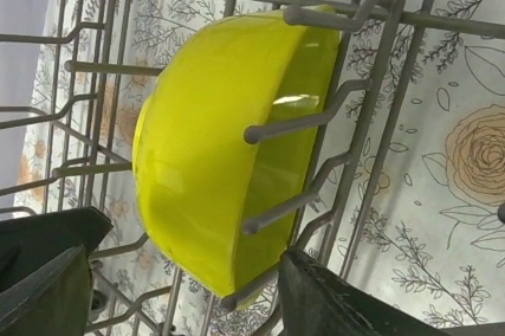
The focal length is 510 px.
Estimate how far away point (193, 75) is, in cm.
15.7
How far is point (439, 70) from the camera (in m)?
0.210
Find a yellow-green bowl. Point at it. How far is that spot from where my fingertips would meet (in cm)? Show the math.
Where the fingertips would meet: at (183, 255), depth: about 14.9 cm
Yellow-green bowl: at (245, 77), depth: about 14.5 cm
Forward = object depth - fingertip depth = 14.5 - 14.9 = -0.4 cm
Right of the fingertips: about 1.8 cm
Down from the fingertips: about -5.1 cm
Straight-line distance = sqrt(forward^2 + right^2 + down^2) = sqrt((-0.4)^2 + 1.8^2 + (-5.1)^2) = 5.4 cm
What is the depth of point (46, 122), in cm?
47.6
